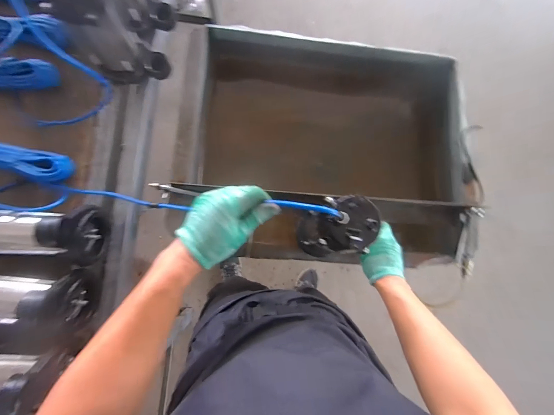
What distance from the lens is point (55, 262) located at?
28.10 inches

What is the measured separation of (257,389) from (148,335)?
0.486 ft

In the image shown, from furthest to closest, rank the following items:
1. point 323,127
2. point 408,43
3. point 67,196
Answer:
point 408,43 → point 323,127 → point 67,196

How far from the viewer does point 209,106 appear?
77.9 centimetres

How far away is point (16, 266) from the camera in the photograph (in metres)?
0.632

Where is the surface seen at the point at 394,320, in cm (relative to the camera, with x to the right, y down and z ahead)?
(21.1, 20.3, 47.6)

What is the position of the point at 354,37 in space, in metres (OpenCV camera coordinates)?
(0.557, -1.224, 1.907)

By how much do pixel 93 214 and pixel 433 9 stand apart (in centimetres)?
214.5

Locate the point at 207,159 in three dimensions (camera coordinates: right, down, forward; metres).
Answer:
(-0.214, -0.148, 0.818)

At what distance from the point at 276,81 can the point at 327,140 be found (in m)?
0.236

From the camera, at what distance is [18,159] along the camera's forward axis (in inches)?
22.14

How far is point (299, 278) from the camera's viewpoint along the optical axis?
52.33 inches

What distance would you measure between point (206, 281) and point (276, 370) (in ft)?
3.788

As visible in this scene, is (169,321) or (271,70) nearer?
(169,321)

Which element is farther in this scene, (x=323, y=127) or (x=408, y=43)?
(x=408, y=43)

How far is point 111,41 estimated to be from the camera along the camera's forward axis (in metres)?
0.534

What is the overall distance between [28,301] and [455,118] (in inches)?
39.68

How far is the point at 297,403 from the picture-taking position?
0.238 metres

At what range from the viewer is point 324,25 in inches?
76.54

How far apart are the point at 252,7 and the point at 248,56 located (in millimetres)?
1597

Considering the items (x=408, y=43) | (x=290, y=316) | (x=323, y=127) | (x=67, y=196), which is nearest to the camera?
(x=290, y=316)

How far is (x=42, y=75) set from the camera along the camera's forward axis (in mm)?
603

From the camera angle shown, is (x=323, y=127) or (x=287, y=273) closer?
(x=323, y=127)
